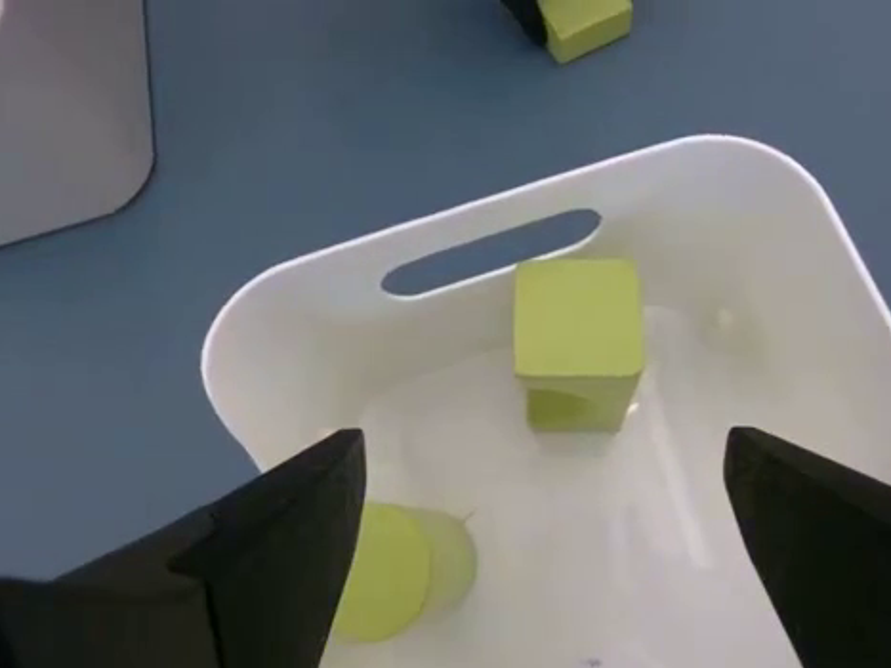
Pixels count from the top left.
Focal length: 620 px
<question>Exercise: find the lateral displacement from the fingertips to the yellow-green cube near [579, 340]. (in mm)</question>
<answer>Right 11 mm</answer>
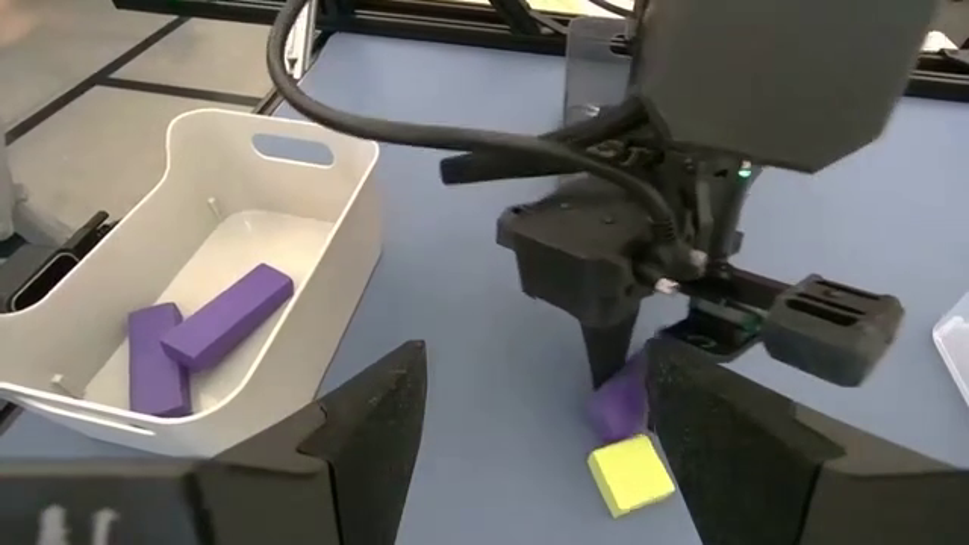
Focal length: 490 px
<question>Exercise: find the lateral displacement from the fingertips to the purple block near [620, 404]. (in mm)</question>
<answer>Right 58 mm</answer>
